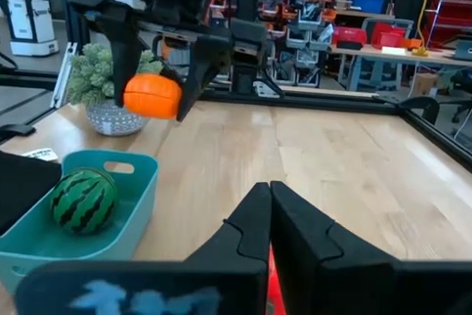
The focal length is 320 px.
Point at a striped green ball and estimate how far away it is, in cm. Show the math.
Location: (84, 201)
Edges: (85, 168), (85, 234)
Size in the image = 234 - 168 = 66 px
Physical size ≈ 6.0 cm
Distance from the camera = focal length × physical size / size in the image = 320 × 6.0 / 66 = 29.1 cm
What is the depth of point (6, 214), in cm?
30.2
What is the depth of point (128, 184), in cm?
34.7
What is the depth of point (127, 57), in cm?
29.2
